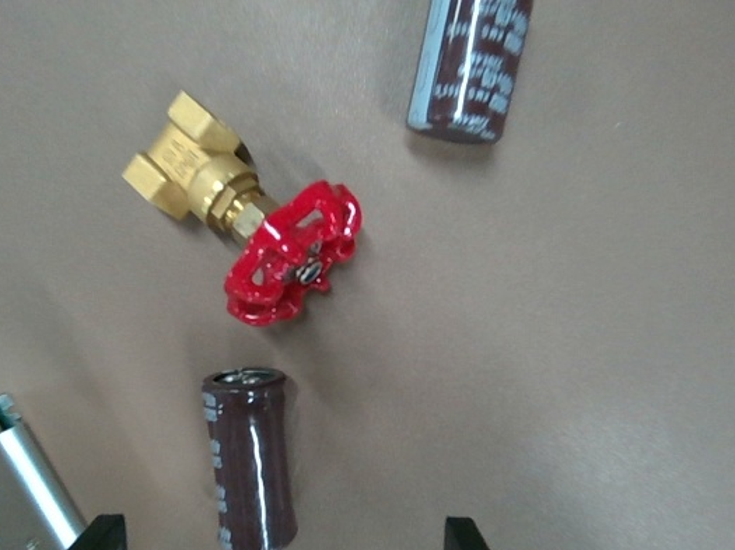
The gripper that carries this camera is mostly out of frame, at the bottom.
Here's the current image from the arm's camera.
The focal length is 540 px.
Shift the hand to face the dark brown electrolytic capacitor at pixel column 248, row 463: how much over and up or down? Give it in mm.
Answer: left by 14 mm, then up by 20 mm
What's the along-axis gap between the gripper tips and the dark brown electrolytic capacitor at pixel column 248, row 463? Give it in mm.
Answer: 19 mm
